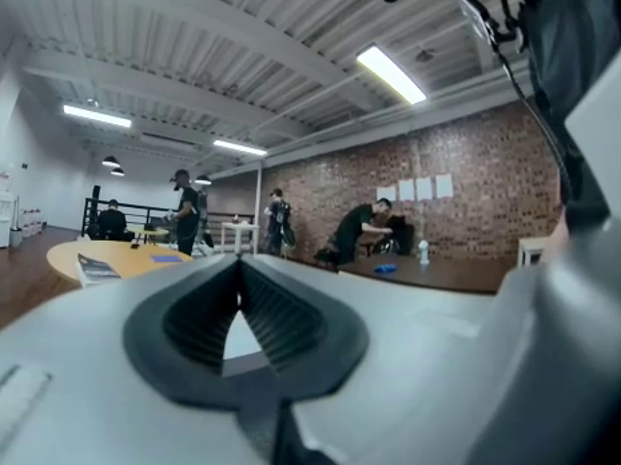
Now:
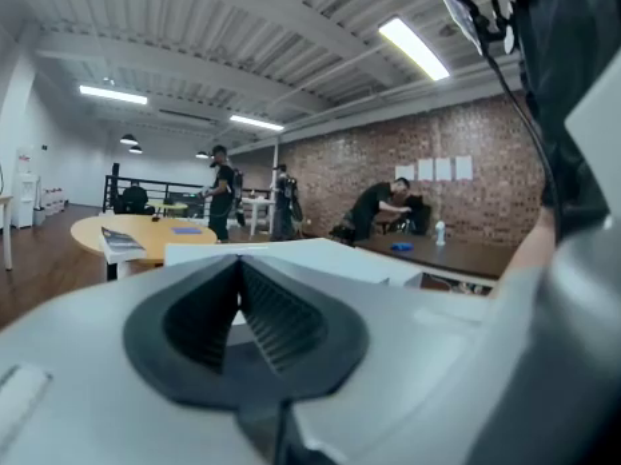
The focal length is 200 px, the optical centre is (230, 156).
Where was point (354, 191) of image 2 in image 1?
[337, 214]
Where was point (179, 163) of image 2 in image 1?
[161, 187]
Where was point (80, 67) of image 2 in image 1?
[66, 86]
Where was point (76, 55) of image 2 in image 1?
[62, 74]
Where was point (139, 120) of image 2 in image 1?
[122, 143]
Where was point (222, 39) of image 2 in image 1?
[207, 66]
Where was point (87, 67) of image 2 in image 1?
[72, 87]
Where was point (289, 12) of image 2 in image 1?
[271, 41]
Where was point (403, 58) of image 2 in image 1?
[381, 84]
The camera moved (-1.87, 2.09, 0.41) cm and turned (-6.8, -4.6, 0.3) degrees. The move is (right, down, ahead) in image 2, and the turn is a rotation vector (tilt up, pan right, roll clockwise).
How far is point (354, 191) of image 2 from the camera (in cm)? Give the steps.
In image 1: (337, 214)
Lens distortion: too large to triangulate
Depth by eye ≈ 303.0 cm
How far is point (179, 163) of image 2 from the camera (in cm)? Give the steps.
In image 1: (161, 187)
Lens distortion: small
Without the rotation = (161, 187) rotated by (6.8, 4.6, -0.3) degrees = (179, 163)
Shift in x = 179 - 179 = 0 px, too small to triangulate
Depth by eye ≈ 479.9 cm
